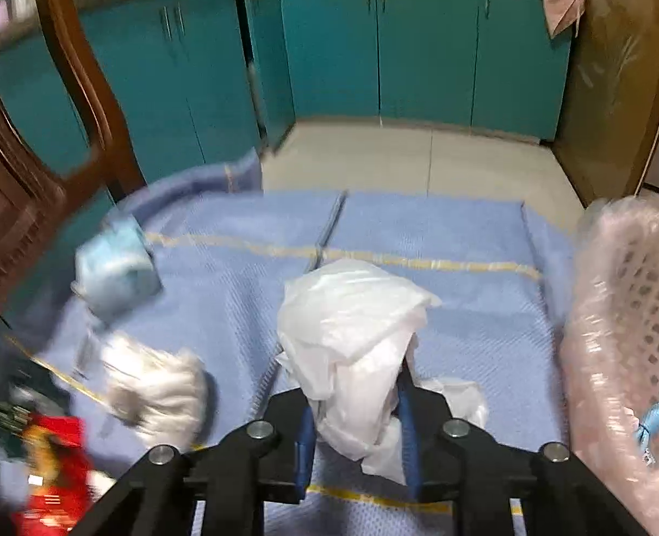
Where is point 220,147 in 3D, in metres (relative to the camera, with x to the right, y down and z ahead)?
(-0.375, -0.408, 1.046)

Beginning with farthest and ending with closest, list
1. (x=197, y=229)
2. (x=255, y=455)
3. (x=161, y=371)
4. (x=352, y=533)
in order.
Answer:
(x=197, y=229) > (x=161, y=371) > (x=352, y=533) > (x=255, y=455)

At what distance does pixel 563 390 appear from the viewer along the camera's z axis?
0.471 feet

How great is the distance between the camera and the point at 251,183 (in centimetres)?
40.4

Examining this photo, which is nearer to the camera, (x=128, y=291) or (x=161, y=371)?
(x=161, y=371)

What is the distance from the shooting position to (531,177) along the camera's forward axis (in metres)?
1.113

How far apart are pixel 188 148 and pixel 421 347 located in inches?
37.00

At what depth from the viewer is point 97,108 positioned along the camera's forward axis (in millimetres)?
261

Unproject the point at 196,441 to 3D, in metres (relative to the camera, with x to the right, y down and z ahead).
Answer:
(-0.077, 0.095, 0.159)

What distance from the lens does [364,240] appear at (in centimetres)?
25.9

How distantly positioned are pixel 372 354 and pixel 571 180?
142.9cm

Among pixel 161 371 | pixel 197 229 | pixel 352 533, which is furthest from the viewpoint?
pixel 197 229

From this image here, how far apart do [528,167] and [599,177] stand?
35.4 cm

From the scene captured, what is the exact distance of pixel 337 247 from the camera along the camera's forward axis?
10.17 inches

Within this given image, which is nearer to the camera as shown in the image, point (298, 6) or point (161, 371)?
point (161, 371)

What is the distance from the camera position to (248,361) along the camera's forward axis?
19.2 centimetres

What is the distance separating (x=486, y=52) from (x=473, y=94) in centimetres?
21.3

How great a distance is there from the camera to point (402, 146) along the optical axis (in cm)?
133.2

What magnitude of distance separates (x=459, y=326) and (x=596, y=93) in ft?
4.142

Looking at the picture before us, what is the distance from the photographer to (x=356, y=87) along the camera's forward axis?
1387mm

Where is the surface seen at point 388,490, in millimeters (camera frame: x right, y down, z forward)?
(25, 104, 130)

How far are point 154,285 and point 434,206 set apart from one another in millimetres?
245

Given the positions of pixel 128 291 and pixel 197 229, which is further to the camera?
pixel 197 229
